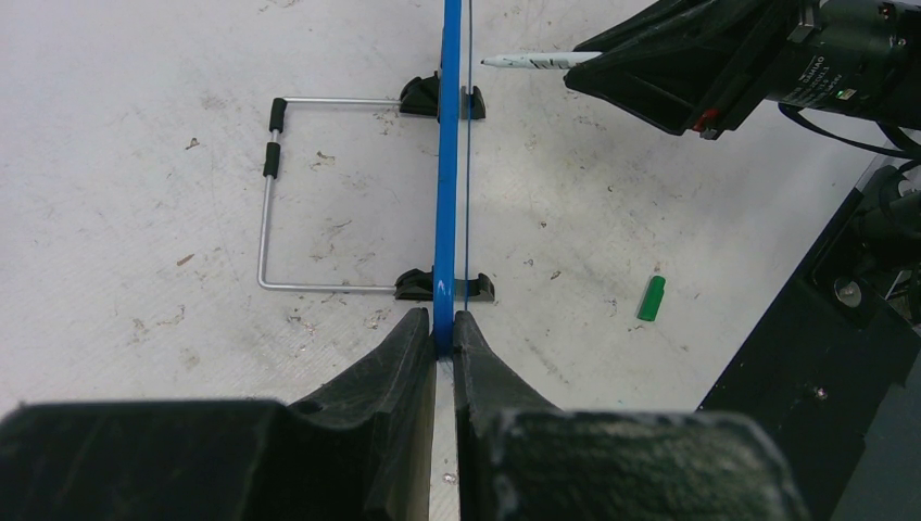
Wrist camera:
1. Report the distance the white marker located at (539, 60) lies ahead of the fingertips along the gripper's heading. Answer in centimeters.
approximately 21.5 cm
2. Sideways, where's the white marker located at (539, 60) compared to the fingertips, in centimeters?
right: 5.5 cm
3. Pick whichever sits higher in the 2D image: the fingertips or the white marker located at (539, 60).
the white marker located at (539, 60)
